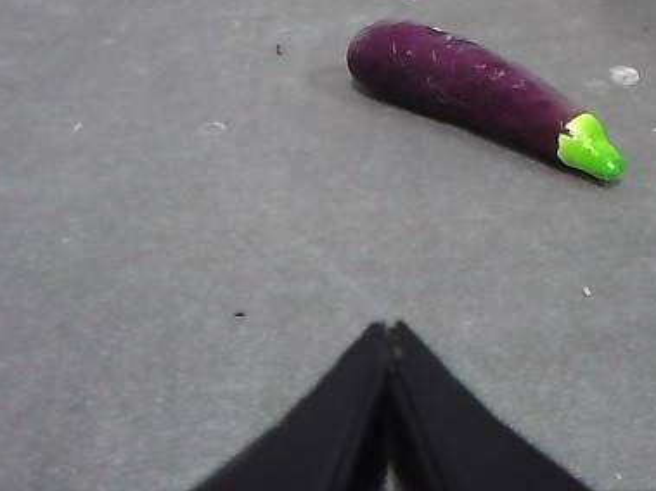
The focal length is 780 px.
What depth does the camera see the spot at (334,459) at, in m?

approximately 0.088 m

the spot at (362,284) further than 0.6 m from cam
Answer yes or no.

no

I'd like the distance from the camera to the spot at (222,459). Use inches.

approximately 9.9 in

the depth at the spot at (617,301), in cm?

approximately 28.8 cm

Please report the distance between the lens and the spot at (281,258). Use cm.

approximately 32.6 cm

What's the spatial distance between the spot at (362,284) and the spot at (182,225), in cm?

approximately 9.1 cm

